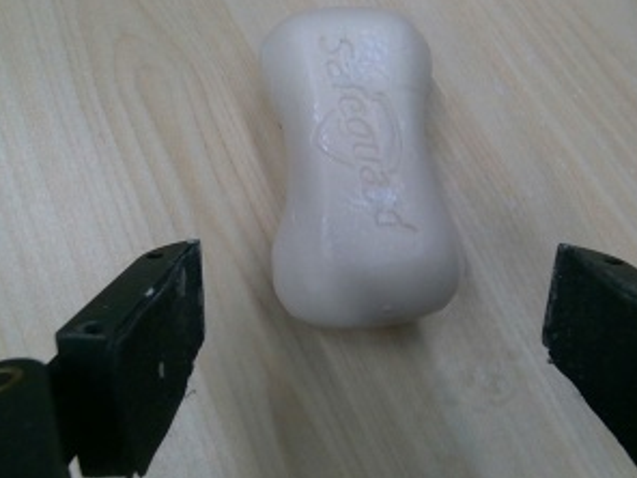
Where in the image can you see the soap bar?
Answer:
(362,158)
